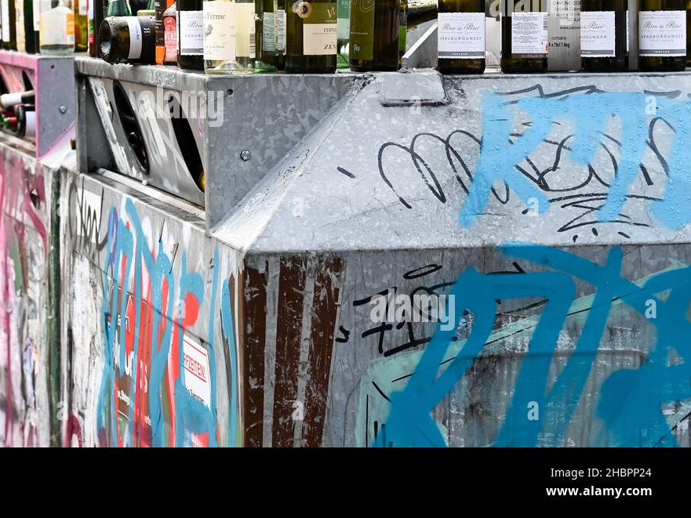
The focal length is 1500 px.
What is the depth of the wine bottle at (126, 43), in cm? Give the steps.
Opposite edges: (98, 40), (155, 40)
True size ≈ 14.8 cm
Size in pixels = 155 - 98 = 57 px
Depth = focal length · true size / size in pixels = 1500 · 14.8 / 57 = 389.5 cm
